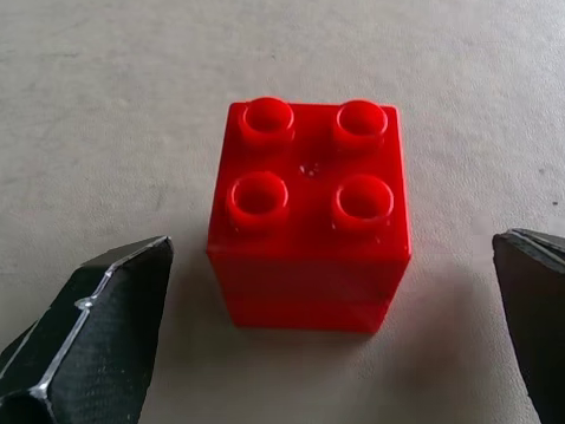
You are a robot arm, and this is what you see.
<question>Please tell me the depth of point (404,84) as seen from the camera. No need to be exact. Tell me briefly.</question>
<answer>5 inches, roughly.</answer>
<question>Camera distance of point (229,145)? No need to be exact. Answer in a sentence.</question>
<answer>The depth is 3 inches.</answer>
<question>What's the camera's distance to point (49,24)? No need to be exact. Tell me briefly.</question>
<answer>Approximately 6 inches.</answer>
